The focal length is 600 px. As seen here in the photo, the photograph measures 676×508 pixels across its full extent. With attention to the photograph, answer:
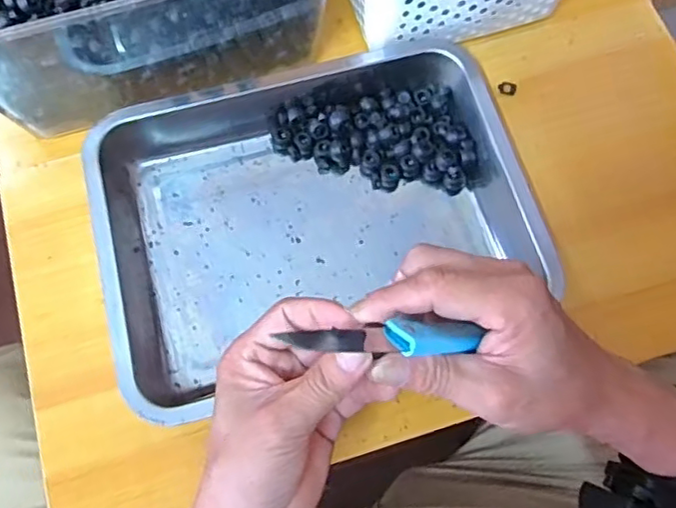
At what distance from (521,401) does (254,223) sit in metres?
0.264

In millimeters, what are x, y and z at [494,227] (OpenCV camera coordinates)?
(122, -21, 467)

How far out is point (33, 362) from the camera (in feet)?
1.443

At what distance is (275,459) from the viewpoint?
0.937 feet

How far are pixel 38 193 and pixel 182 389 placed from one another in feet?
0.671

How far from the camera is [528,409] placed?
11.19 inches

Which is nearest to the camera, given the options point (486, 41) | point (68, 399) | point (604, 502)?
point (604, 502)

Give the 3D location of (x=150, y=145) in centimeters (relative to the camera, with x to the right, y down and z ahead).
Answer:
(-15.5, -8.9, 48.8)

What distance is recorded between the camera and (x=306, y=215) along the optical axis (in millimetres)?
478

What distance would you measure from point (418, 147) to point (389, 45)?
93 mm

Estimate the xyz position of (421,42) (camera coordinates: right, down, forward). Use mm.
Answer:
(68, -172, 491)

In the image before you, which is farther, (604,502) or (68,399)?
(68,399)

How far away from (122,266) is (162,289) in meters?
0.040

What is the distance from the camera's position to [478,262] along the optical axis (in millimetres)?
298

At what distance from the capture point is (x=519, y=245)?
443 millimetres

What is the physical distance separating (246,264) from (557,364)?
25.7 centimetres

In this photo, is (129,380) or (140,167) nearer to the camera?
(129,380)

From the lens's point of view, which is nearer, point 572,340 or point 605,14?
point 572,340

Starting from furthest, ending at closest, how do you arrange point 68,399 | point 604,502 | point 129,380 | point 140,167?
point 140,167
point 68,399
point 129,380
point 604,502

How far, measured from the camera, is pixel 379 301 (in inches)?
11.36

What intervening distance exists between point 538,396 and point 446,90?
0.295 m

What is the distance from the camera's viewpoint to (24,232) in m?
0.463

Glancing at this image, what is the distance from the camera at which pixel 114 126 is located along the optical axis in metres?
0.450
